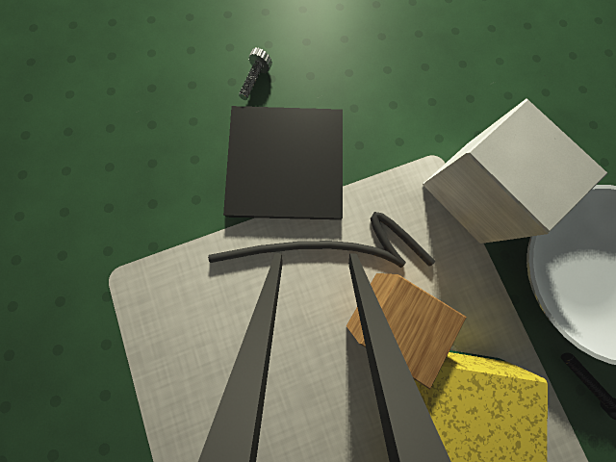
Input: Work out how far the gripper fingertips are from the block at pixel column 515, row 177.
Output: About 13.2 centimeters
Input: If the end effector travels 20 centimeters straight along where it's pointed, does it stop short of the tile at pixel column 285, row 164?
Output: No
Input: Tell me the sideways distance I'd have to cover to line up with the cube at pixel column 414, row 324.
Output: 5.9 centimeters to the right
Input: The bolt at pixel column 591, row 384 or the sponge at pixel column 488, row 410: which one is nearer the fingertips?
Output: The sponge
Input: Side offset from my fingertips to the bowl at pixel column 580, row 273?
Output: 21.2 centimeters to the right
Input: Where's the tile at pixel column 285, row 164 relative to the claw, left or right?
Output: Left
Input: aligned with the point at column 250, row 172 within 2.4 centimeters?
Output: No
